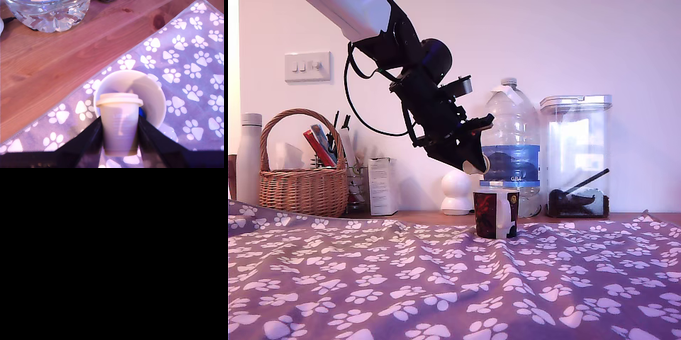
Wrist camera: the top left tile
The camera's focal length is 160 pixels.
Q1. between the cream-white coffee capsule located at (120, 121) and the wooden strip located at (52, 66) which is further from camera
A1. the wooden strip

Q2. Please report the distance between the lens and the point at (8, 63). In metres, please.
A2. roughly 0.237 m

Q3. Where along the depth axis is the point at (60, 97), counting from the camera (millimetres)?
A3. roughly 222 mm

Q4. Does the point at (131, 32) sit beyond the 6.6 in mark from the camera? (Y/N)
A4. Y

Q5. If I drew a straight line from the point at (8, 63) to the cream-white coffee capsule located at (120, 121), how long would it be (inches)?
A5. roughly 8.5 in

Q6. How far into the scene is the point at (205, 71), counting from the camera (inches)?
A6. roughly 10.1 in

